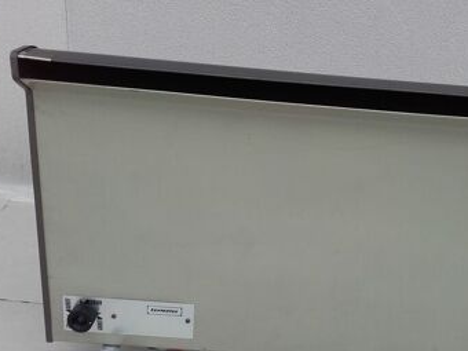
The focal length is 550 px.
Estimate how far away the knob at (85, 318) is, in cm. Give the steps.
Edge pixels: (83, 298), (83, 333)
True span ≈ 5.4 cm
Span in pixels = 333 - 298 = 35 px
Depth = focal length × true span / span in pixels = 550 × 5.4 / 35 = 84.9 cm
